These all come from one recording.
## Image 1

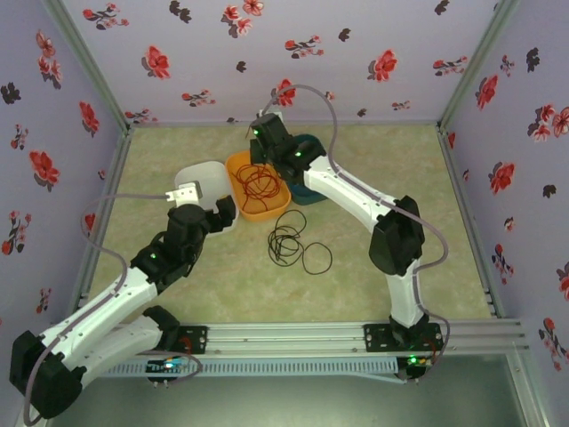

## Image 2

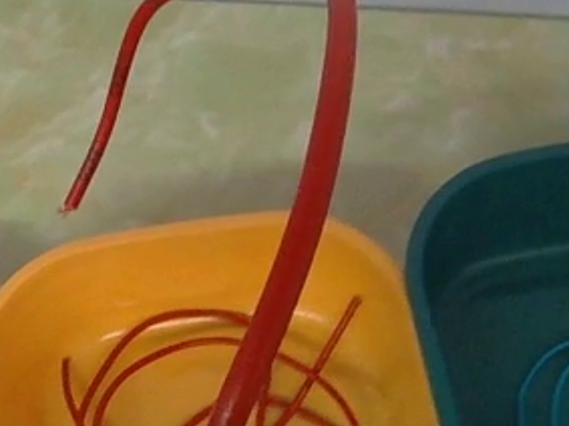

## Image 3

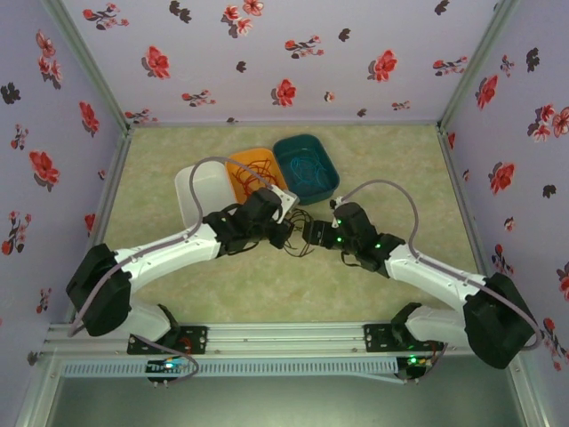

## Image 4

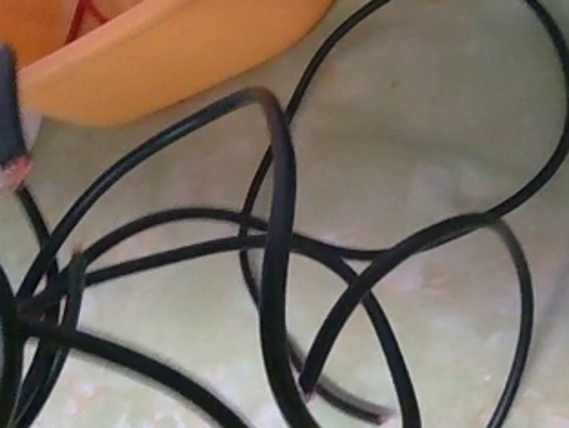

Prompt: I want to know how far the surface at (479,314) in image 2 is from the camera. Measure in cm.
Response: 33.4

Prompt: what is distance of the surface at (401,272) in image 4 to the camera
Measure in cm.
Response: 20.5

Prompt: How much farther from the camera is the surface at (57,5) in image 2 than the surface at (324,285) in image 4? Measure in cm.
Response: 22.7

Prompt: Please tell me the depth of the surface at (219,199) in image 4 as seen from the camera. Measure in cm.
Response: 25.1

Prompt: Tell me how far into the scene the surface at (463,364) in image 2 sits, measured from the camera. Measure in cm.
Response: 32.5

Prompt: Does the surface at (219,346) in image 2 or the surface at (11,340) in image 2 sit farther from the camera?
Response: surface at (219,346) in image 2

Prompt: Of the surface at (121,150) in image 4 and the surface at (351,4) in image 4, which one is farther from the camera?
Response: surface at (121,150) in image 4

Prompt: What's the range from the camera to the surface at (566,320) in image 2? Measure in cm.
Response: 33.3

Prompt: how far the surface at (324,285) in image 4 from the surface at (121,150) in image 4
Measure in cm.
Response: 11.4

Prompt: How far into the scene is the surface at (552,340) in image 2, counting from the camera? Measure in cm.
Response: 32.9

